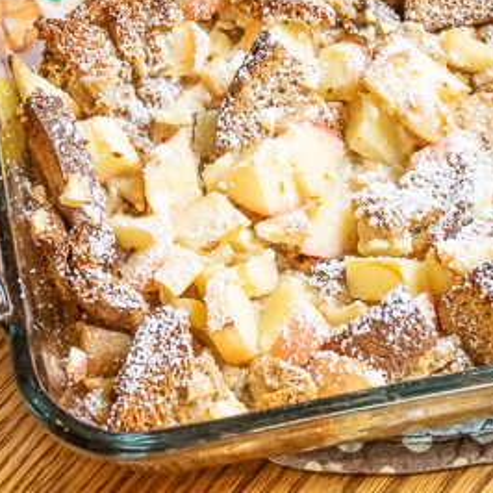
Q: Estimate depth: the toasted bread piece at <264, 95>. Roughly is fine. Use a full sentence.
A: Relative to the camera, the toasted bread piece at <264, 95> sits at a depth of 57 centimeters.
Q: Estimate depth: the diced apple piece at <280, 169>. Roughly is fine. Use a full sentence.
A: Relative to the camera, the diced apple piece at <280, 169> sits at a depth of 56 centimeters.
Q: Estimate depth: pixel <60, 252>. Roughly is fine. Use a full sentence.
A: Relative to the camera, pixel <60, 252> sits at a depth of 55 centimeters.
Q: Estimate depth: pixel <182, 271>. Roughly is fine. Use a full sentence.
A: Relative to the camera, pixel <182, 271> sits at a depth of 55 centimeters.
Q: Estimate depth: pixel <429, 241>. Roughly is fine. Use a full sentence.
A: Relative to the camera, pixel <429, 241> sits at a depth of 55 centimeters.
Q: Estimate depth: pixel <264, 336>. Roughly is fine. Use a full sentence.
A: Relative to the camera, pixel <264, 336> sits at a depth of 54 centimeters.
